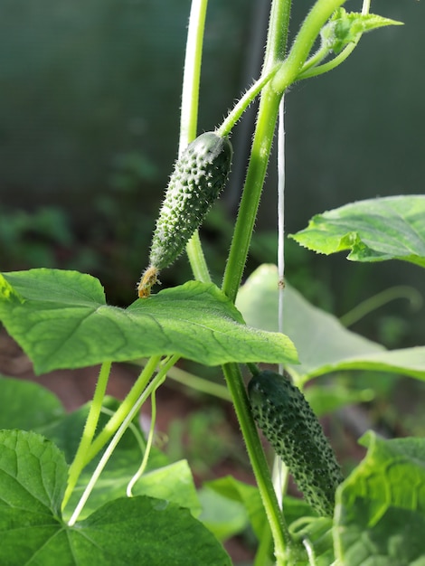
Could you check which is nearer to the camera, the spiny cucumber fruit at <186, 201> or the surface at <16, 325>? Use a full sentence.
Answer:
The nearer to the camera, of the spiny cucumber fruit at <186, 201> and the surface at <16, 325>, is the surface at <16, 325>.
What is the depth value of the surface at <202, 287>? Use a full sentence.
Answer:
The depth of the surface at <202, 287> is 19.5 inches.
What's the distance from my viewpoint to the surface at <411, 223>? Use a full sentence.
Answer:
The depth of the surface at <411, 223> is 25.6 inches.
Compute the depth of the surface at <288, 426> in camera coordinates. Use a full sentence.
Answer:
The surface at <288, 426> appears at a camera distance of 19.5 inches.
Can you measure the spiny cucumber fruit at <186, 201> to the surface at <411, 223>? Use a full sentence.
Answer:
The 3D distance between the spiny cucumber fruit at <186, 201> and the surface at <411, 223> comes to 8.4 inches.
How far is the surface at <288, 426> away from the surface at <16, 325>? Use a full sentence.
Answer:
Measured point to point, the surface at <288, 426> and the surface at <16, 325> are 5.8 inches apart.
